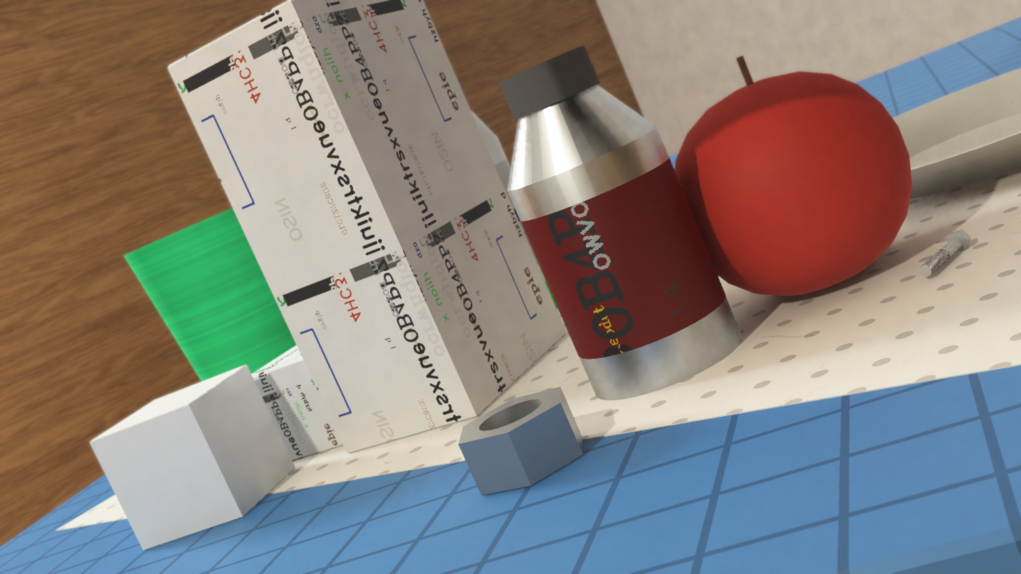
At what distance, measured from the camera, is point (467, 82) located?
167.23 inches

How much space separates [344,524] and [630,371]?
0.338 feet

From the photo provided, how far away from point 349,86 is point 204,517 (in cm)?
17.0

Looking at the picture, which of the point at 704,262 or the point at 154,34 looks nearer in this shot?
the point at 704,262

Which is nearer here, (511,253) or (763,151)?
(763,151)

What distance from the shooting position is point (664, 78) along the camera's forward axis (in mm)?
4661

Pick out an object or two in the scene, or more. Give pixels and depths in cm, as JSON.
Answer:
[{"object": "bottle", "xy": [613, 233], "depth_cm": 37.3}, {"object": "box", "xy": [372, 212], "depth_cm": 43.8}]

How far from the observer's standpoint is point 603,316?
0.381 m

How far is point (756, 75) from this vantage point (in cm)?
437.6

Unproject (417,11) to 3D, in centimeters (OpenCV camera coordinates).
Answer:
(-3.8, -11.3, 49.8)

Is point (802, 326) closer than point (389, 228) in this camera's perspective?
Yes

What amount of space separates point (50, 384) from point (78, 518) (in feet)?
9.066

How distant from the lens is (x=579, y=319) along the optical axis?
1.272 feet

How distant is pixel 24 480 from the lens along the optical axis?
308.6cm

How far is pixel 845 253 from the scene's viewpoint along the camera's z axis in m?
0.389

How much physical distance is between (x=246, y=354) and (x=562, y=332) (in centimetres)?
17.5

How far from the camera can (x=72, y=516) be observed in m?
0.605

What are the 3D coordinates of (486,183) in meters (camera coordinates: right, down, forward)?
(-0.010, -0.043, 0.504)
